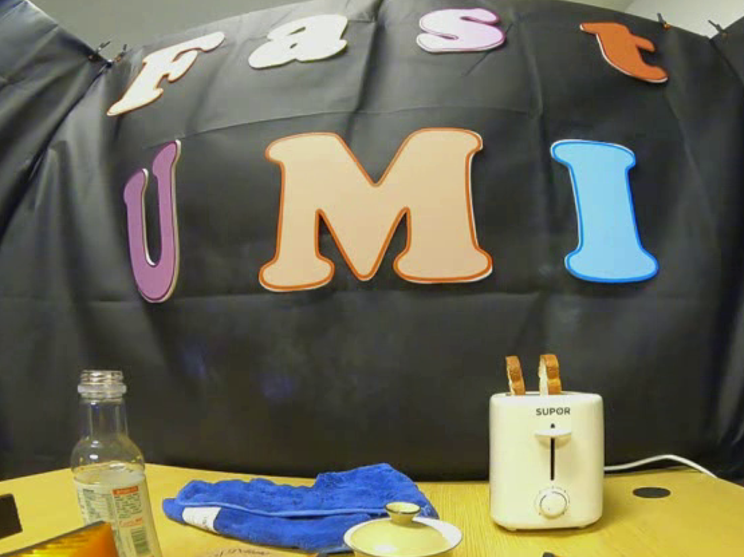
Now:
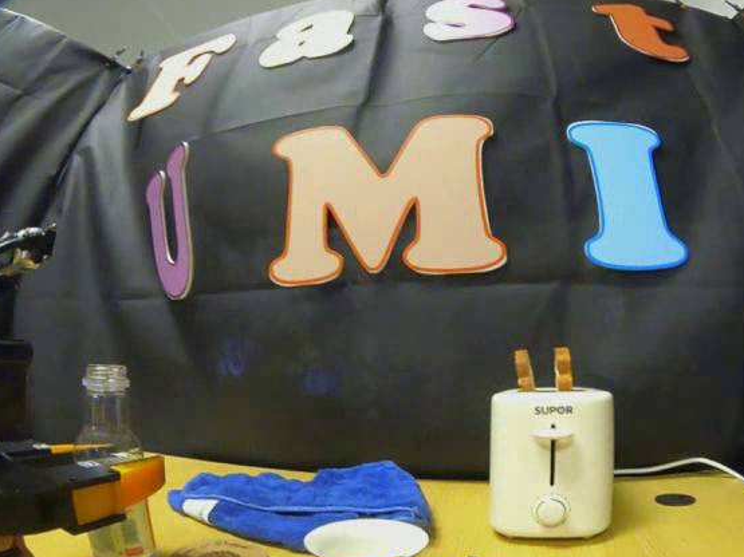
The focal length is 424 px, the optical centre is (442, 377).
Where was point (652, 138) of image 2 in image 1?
[629, 157]
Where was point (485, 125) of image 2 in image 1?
[475, 139]
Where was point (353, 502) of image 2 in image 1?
[361, 504]
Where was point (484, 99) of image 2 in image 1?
[474, 113]
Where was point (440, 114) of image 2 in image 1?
[431, 126]
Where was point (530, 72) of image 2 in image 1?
[518, 89]
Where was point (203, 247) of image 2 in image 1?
[187, 249]
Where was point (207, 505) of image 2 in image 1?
[209, 513]
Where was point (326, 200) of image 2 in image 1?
[318, 206]
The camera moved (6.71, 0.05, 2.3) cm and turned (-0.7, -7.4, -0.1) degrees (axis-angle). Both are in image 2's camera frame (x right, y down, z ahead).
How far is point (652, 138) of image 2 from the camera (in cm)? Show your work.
In image 1: (629, 157)
Lens distortion: too large to triangulate
Depth ≈ 56.9 cm
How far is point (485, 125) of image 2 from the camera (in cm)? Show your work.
In image 1: (475, 139)
Lens distortion: too large to triangulate
Depth ≈ 60.8 cm
